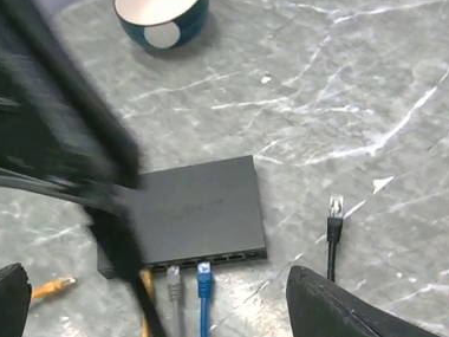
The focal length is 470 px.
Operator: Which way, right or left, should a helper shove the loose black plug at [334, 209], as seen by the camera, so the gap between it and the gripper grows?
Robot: Right.
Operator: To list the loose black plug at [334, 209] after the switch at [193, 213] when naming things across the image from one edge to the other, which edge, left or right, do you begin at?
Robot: Left.
